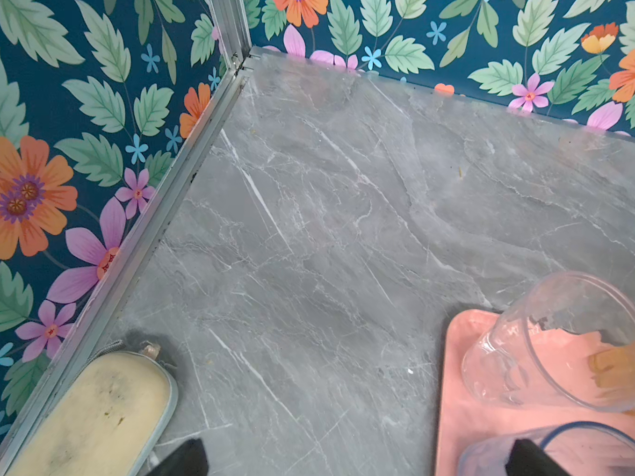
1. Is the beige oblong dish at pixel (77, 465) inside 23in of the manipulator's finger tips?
Yes
